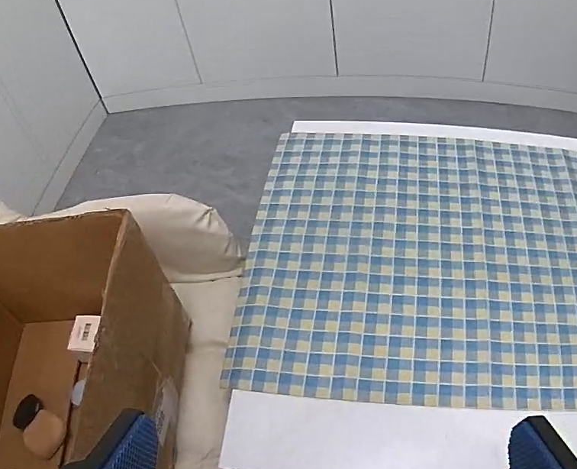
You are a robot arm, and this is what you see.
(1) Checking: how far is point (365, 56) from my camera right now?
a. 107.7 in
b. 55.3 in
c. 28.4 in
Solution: b
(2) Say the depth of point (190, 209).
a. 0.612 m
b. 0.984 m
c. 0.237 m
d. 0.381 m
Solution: a
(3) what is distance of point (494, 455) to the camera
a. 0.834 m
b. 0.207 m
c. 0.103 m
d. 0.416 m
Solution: d
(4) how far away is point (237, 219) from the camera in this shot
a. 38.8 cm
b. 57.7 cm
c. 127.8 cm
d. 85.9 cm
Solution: c
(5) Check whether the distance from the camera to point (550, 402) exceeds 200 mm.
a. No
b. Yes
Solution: b
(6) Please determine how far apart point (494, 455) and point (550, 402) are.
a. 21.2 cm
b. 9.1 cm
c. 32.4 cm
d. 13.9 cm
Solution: b
